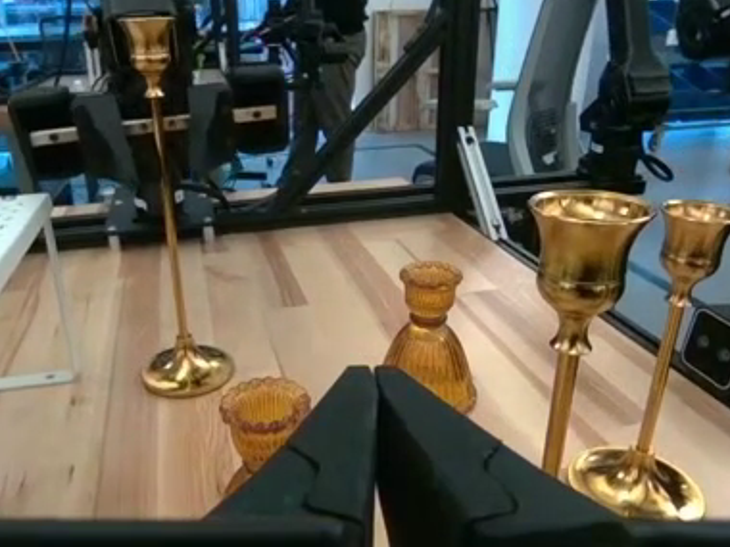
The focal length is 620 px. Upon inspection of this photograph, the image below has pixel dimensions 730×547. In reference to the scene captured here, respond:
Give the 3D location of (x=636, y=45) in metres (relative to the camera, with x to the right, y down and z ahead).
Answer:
(0.368, -0.311, 0.880)

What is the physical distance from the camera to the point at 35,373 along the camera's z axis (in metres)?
0.49

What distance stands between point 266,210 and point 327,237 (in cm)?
9.6

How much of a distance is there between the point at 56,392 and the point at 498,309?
0.39 metres

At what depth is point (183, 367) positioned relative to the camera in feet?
1.55

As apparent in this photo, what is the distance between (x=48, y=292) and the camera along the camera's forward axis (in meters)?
0.64

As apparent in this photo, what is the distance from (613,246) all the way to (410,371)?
0.897 ft

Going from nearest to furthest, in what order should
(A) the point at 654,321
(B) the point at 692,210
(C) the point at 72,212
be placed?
(B) the point at 692,210 < (A) the point at 654,321 < (C) the point at 72,212

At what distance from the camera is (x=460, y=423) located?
82 mm

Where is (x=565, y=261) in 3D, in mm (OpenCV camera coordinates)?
(57, -3, 184)

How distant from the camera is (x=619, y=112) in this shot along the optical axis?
91.2 centimetres

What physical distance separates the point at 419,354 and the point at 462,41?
49.7cm

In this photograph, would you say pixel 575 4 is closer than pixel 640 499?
No

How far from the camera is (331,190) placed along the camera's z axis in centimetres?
91.3

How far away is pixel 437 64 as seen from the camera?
0.81m

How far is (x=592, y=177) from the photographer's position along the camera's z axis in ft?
3.11

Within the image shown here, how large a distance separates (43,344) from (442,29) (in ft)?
1.92

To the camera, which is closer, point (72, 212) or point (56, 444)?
point (56, 444)

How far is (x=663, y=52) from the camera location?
89.4 centimetres

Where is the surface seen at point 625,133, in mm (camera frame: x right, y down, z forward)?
(371, -200, 924)

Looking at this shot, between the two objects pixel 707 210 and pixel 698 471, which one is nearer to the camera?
pixel 707 210

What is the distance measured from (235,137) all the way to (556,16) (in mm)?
2151

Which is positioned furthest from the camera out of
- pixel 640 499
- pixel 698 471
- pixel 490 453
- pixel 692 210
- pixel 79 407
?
pixel 79 407
